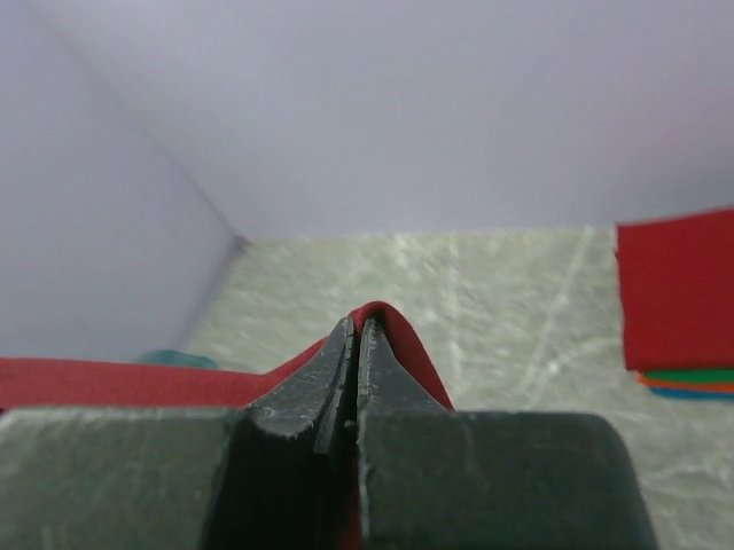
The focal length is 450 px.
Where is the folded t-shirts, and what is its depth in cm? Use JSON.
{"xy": [677, 292], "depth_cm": 54.2}
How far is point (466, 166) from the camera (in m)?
0.750
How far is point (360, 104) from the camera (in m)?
0.714
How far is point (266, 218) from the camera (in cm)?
105.2
